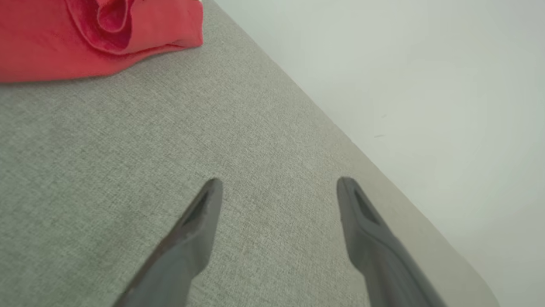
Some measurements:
farther-by the surface at <393, 32> vs the surface at <190, 145>	0.352 meters
depth to the surface at <74, 235>	0.130 meters
closest to lens, the surface at <528, 252> or the surface at <211, 39>	The surface at <211, 39>
